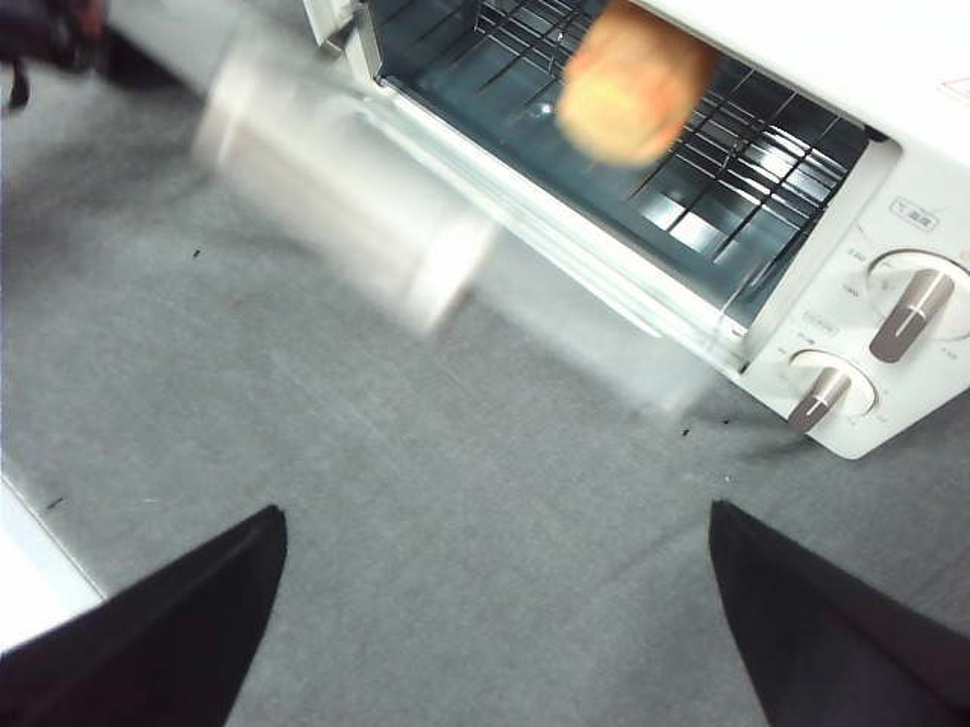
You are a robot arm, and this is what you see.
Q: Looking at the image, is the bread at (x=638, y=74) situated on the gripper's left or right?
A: right
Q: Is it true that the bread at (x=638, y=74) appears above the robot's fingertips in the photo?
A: yes
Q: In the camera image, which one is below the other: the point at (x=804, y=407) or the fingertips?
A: the fingertips
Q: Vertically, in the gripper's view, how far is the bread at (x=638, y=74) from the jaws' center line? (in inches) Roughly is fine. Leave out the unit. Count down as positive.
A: -3
